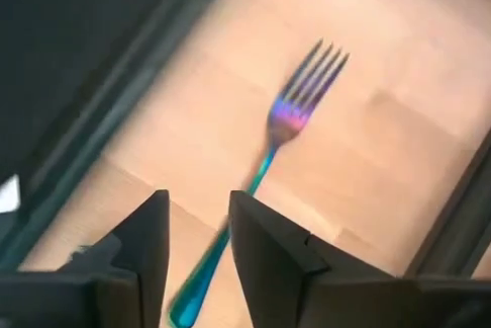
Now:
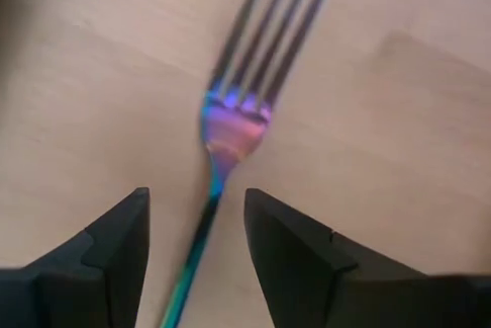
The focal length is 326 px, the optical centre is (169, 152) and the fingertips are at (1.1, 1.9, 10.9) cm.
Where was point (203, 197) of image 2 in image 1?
[263, 157]
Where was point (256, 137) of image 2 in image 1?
[297, 129]
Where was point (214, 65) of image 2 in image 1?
[282, 88]
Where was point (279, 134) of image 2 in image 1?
[309, 137]
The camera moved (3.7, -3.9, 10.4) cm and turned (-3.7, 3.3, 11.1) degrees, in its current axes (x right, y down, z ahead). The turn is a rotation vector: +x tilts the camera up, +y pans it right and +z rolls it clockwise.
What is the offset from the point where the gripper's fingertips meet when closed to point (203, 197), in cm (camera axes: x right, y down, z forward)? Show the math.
Match in image 1: (263, 157)
Lens distortion: small
With the camera's turn undone = (263, 157) rotated by (3.7, -3.3, -11.1) degrees = (241, 120)
Shift in y = 120 - 197 = -77 px
Pixels from centre = 120 - 152 = -32 px
Depth = (focal length · move down - pixels from centre · move ahead) / shift = (326 · (-3.9) - (-32) · 10.4) / (-77) = (-1271.4 - (-332.8)) / (-77) = -938.6 / (-77) = 12.2 cm
Right of the camera = (x - centre x) · depth / focal length = (203 - 169) · 12.2 / 326 = 1.3 cm
Down from the camera = (y - centre y) · depth / focal length = (197 - 152) · 12.2 / 326 = 1.7 cm
Offset = (right, down, depth) - fingertips = (1.3, 1.7, 12.2) - (1.1, 1.9, 10.9) = (0.2, -0.2, 1.3) cm
Between the fingers? maybe
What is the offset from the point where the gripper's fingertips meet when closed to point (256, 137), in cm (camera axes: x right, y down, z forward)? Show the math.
Match in image 1: (297, 129)
Lens distortion: small
With the camera's turn undone = (297, 129) rotated by (3.7, -3.3, -11.1) degrees = (268, 86)
Shift in y = 86 - 137 = -51 px
Pixels from centre = 86 - 152 = -66 px
Depth = (focal length · move down - pixels from centre · move ahead) / shift = (326 · (-3.9) - (-66) · 10.4) / (-51) = (-1271.4 - (-686.4)) / (-51) = -585 / (-51) = 11.5 cm
Right of the camera = (x - centre x) · depth / focal length = (256 - 169) · 11.5 / 326 = 3.1 cm
Down from the camera = (y - centre y) · depth / focal length = (137 - 152) · 11.5 / 326 = -0.5 cm
Offset = (right, down, depth) - fingertips = (3.1, -0.5, 11.5) - (1.1, 1.9, 10.9) = (2.0, -2.4, 0.6) cm
Between the fingers? no
